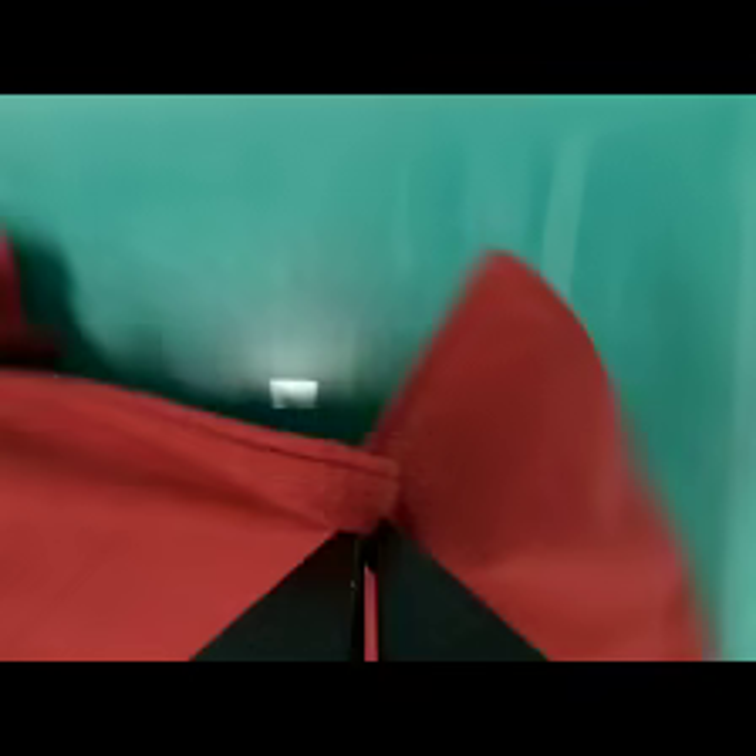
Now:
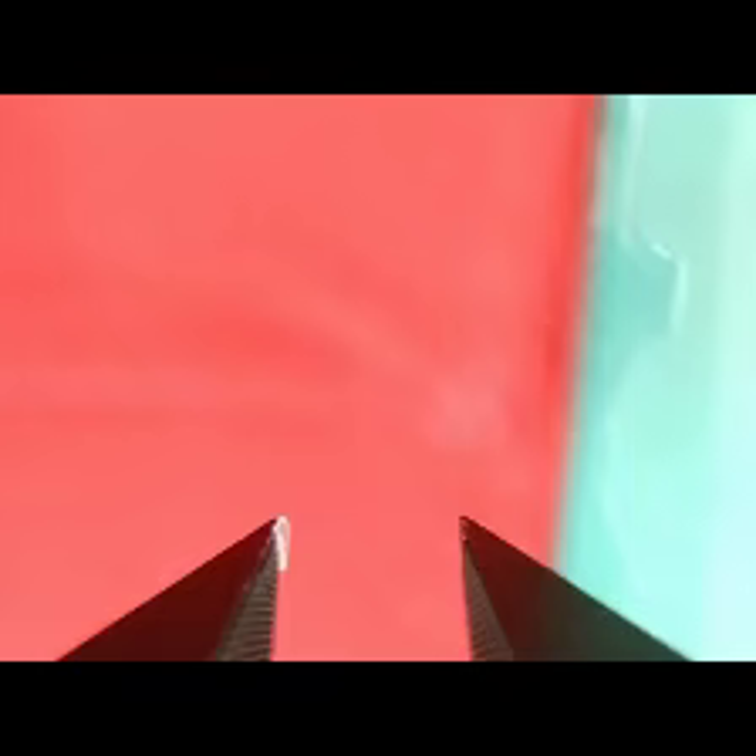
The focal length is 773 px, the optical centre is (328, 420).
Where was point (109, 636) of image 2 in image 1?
on the gripper
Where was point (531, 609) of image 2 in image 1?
on the gripper
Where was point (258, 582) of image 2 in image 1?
on the gripper
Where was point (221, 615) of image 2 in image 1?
on the gripper
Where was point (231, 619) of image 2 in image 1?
on the gripper
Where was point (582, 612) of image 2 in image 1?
on the gripper
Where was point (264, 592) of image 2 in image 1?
on the gripper
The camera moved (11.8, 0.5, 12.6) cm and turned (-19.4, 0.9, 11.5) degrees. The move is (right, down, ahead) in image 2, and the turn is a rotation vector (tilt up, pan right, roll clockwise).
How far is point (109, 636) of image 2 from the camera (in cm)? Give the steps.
Same point in image 1: it moves with the camera, so can't triangulate
Estimated depth ≈ 11.3 cm
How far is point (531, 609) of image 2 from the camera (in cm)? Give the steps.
Same point in image 1: it moves with the camera, so can't triangulate
Estimated depth ≈ 12.0 cm
